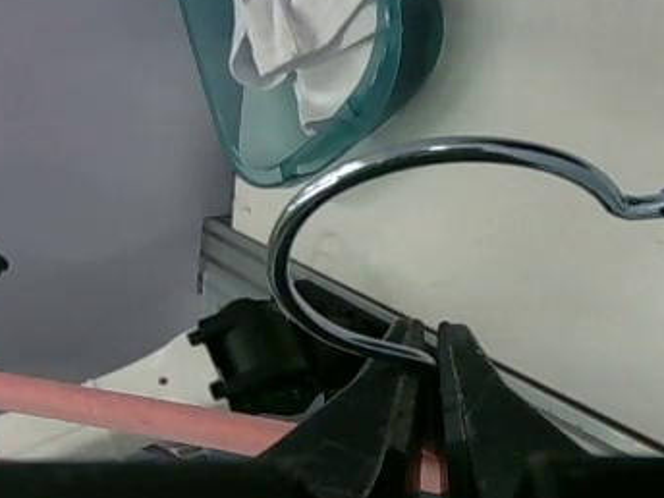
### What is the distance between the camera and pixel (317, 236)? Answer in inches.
~28.5 inches

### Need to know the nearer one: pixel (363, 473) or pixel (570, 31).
pixel (363, 473)

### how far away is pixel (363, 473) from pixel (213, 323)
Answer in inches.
~20.9 inches

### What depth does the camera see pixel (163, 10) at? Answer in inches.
~31.6 inches

